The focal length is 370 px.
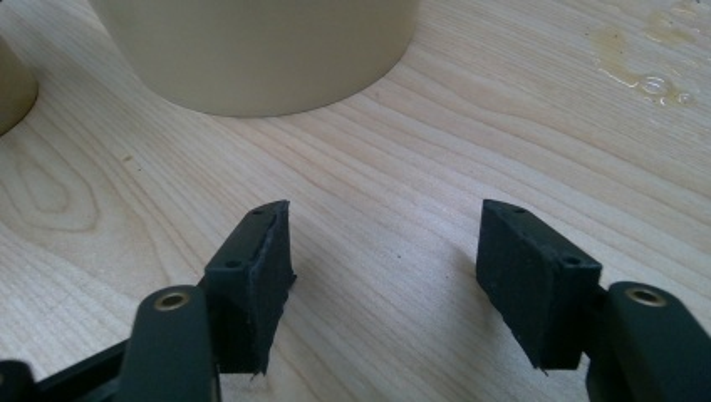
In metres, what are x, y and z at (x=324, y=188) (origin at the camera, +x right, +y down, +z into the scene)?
(-0.010, -0.004, 0.123)

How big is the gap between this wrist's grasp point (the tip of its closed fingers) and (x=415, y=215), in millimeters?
12

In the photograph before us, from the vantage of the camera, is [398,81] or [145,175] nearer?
[145,175]

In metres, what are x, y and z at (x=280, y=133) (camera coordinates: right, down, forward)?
(-0.027, -0.025, 0.135)

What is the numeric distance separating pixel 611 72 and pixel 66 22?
24.6 cm

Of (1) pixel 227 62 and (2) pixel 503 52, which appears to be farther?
(2) pixel 503 52

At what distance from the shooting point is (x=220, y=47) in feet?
0.370

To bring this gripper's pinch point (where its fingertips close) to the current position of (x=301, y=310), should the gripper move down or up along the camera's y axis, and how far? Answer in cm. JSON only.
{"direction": "down", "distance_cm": 2.4}

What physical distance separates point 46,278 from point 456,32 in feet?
0.592

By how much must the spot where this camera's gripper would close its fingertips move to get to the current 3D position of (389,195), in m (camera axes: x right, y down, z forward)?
(0.003, -0.008, 0.009)

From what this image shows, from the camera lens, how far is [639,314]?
5.7 centimetres

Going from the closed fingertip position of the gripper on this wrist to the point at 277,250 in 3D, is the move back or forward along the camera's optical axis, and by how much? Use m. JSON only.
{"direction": "back", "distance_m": 0.034}

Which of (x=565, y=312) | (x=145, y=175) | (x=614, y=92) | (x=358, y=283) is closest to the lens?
(x=565, y=312)

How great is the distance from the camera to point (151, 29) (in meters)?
0.113

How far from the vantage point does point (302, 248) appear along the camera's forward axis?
0.111m

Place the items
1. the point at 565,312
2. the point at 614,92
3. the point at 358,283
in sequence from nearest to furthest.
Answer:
the point at 565,312, the point at 358,283, the point at 614,92

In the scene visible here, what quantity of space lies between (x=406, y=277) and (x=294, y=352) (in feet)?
0.123

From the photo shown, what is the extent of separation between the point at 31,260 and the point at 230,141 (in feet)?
0.229

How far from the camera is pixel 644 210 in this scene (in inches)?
4.65

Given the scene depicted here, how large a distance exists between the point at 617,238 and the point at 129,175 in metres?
0.162

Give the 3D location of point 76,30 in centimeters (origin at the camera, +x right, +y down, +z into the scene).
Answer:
(-12.9, -7.8, 16.7)

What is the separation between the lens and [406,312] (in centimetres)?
10.1

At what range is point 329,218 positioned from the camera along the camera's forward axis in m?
0.117

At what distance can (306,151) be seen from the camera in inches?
5.15

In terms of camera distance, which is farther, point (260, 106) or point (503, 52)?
point (503, 52)

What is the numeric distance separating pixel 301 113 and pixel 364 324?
0.270 feet

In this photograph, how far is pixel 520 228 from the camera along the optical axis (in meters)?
0.075
